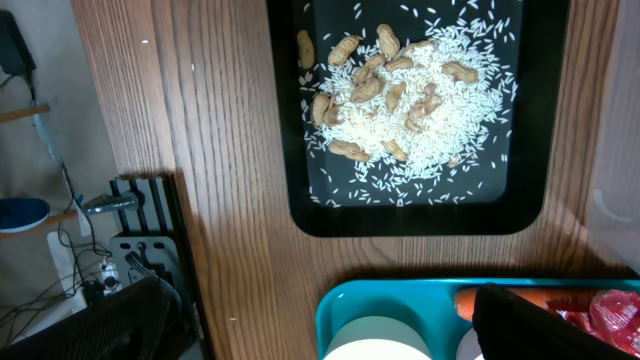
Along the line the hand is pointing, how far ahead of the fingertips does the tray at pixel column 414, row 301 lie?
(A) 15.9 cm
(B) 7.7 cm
A
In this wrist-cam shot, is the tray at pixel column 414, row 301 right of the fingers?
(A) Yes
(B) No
A
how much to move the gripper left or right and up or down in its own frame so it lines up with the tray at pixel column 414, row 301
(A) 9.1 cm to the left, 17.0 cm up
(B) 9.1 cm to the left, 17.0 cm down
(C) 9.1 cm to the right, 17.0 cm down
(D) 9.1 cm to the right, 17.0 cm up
C
